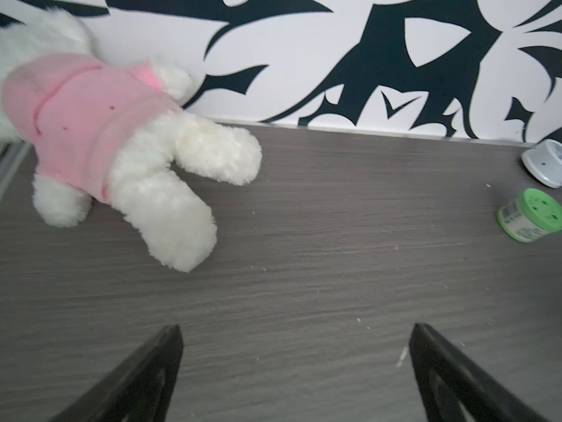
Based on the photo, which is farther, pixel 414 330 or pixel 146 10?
pixel 146 10

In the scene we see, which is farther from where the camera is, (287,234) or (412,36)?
(412,36)

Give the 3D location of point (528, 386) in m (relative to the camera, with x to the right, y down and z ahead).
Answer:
(0.281, 0.187, 0.270)

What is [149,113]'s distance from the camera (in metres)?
0.257

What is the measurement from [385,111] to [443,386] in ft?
1.567

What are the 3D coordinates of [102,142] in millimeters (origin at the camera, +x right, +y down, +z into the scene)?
(-170, -62, 238)

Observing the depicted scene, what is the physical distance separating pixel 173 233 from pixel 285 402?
0.599 ft

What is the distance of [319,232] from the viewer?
0.329 meters

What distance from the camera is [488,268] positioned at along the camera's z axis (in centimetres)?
34.3

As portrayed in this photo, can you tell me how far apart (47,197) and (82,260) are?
0.228ft

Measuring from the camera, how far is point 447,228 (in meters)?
0.368

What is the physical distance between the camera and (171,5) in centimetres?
30.6

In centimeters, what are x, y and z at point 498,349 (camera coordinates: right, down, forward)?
(26.2, 15.6, 28.6)

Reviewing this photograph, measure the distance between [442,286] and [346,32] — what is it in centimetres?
36.4

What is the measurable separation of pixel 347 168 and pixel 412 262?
0.167 metres

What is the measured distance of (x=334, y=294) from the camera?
0.290 metres

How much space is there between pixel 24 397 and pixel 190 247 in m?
0.161

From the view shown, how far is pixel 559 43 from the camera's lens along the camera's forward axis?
15.21 inches

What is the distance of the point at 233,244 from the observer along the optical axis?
0.301 m

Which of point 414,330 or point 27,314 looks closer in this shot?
point 414,330

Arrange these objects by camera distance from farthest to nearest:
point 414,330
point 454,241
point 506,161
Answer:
point 506,161
point 454,241
point 414,330

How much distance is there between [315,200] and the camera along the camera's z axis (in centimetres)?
35.7

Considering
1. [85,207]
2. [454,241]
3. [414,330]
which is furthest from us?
[454,241]
